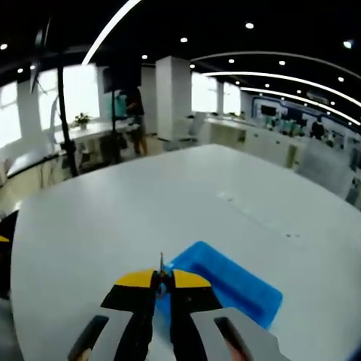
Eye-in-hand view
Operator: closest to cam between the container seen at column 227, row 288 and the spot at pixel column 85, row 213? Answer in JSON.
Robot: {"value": "container seen at column 227, row 288"}
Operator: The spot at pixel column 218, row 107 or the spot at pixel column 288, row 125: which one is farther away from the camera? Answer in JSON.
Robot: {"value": "spot at pixel column 218, row 107"}
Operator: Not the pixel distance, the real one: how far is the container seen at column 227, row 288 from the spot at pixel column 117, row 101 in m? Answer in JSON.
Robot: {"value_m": 1.85}
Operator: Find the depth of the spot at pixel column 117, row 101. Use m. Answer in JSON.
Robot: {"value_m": 1.52}
